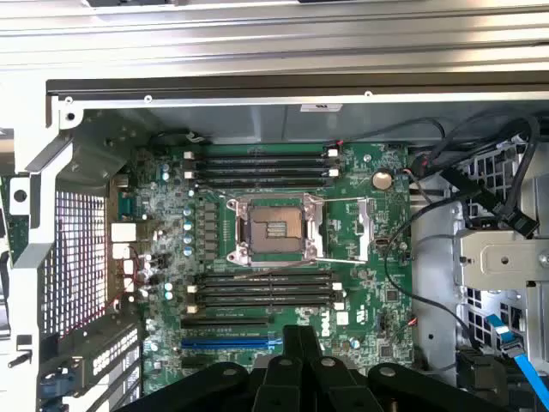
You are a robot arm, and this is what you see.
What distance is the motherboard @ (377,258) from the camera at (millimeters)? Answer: 358 mm
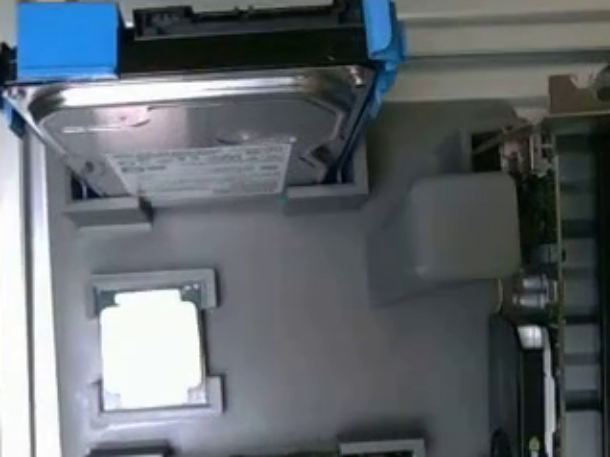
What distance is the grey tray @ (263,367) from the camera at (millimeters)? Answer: 331 mm
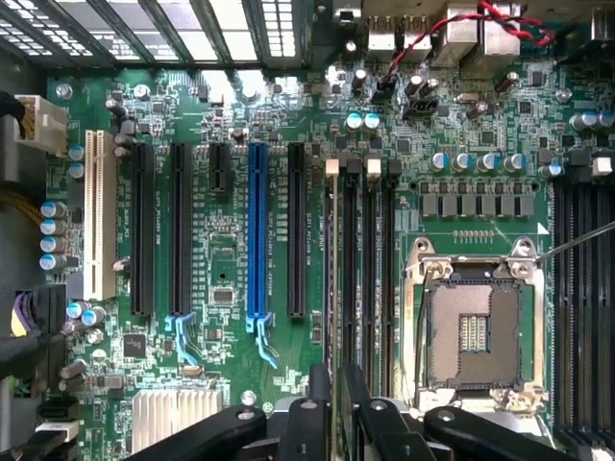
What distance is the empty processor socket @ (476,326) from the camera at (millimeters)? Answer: 203 mm
